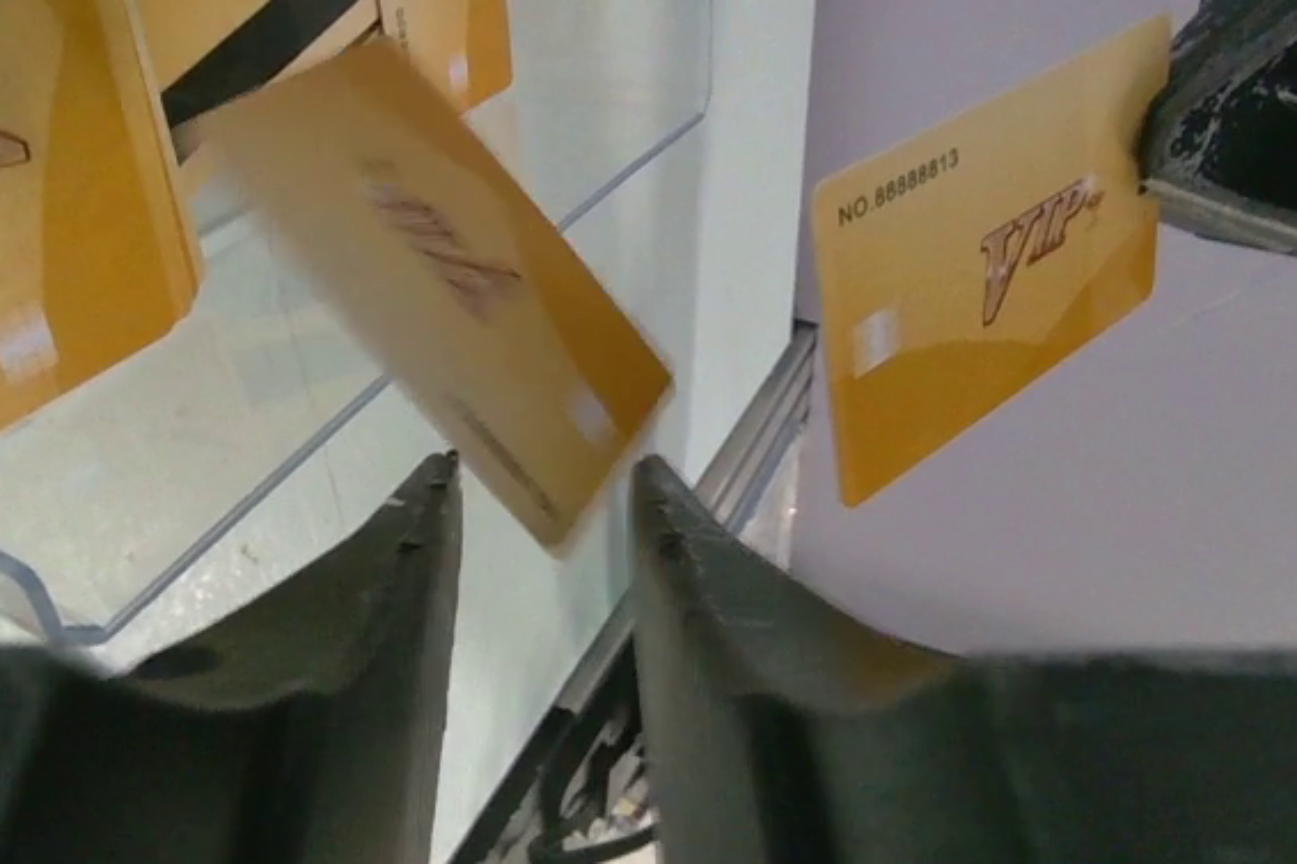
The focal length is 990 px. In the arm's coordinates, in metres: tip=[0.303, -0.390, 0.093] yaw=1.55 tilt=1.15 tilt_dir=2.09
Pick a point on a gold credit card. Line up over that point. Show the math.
Gold credit card: pixel (981, 232)
Where the gripper would land: (148, 374)
Offset right in the image ≈ 0.045 m
Offset up in the image ≈ 0.034 m
Image right, in the arm's axes = (cos(yaw), sin(yaw)) = (cos(1.55), sin(1.55)) = (0.021, 1.000)
Image up, in the arm's axes = (-sin(yaw), cos(yaw)) = (-1.000, 0.021)
Move = offset right · image right + offset up · image up = 0.045 · (0.021, 1.000) + 0.034 · (-1.000, 0.021) = (-0.033, 0.046) m
Goal = tip + move = (0.303, -0.390) + (-0.033, 0.046) = (0.270, -0.344) m
Distance to move = √((-0.033)² + 0.046²) = 0.057 m
Lined up already (within 0.02 m)? 0.057 ≥ 0.02, so no
